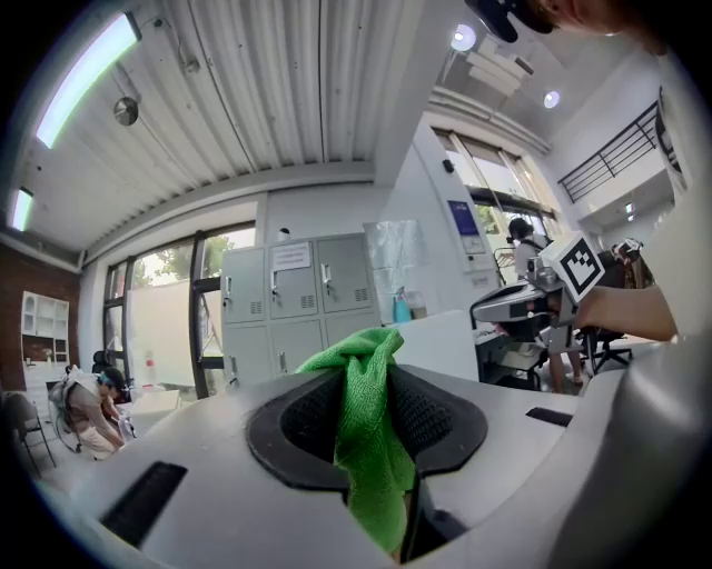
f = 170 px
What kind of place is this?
It looks like an indoor workspace or lab with large windows and a ridged ceiling.
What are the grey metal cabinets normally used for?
They are normally used for storing belongings behind closed doors.
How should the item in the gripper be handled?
Keep a firm grip on the soft green cloth and keep its hanging end from snagging.
So how far away from us is the locker doors @ column 295, row 300 in this picture? Answer in a sentence.
The estimated depth of the locker doors @ column 295, row 300 from the camera is 90.4 cm.
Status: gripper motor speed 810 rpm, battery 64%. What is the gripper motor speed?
810 rpm
For this photo, is the spot at column 363, row 238 or the spot at column 330, row 325 closer to the camera? Answer in a sentence.
Of the spot at column 363, row 238 and the spot at column 330, row 325, the lower depth value goes to the spot at column 330, row 325.
